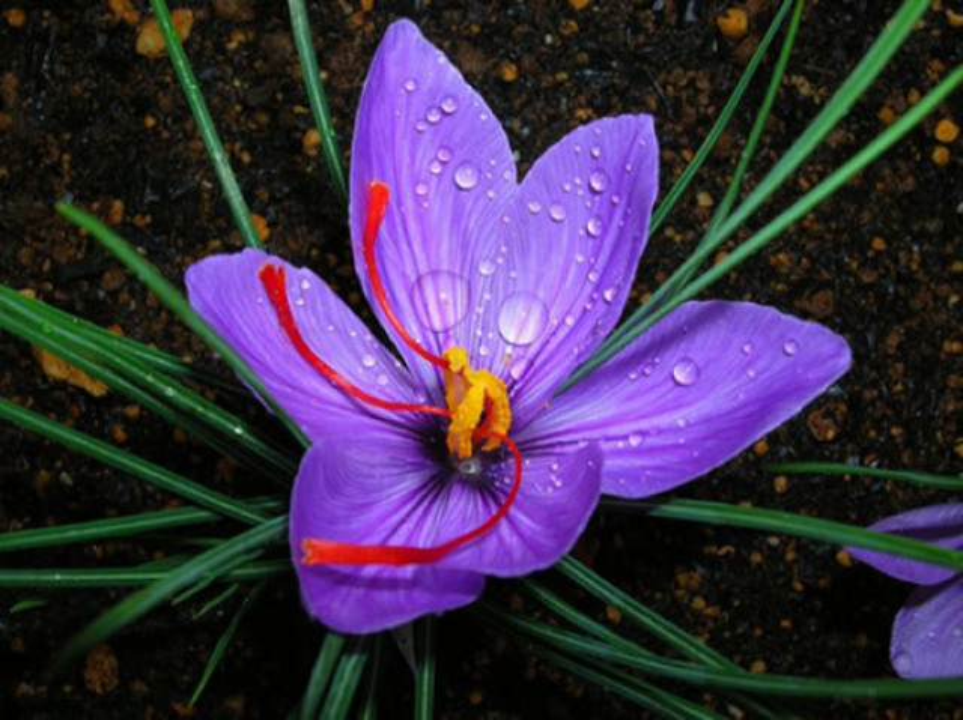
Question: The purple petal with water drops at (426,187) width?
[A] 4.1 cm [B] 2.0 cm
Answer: B

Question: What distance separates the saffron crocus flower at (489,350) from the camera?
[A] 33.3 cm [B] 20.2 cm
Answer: B

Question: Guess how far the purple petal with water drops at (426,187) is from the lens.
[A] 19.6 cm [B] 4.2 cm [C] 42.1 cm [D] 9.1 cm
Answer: A

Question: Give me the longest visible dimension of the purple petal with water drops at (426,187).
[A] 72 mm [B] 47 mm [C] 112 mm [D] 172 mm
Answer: B

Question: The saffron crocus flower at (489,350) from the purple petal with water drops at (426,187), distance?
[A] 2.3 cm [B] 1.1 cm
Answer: A

